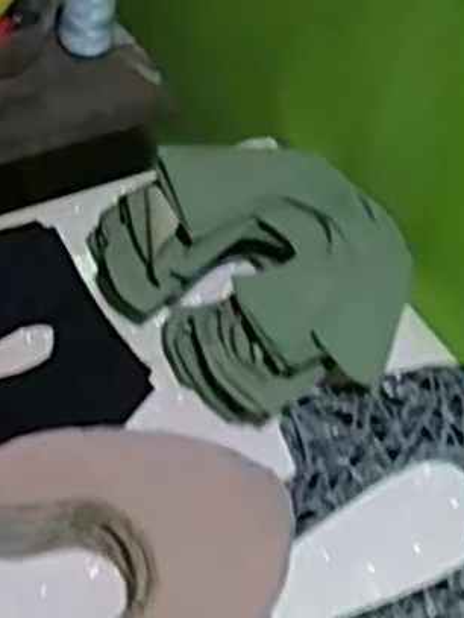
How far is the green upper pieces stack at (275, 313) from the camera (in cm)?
70.7
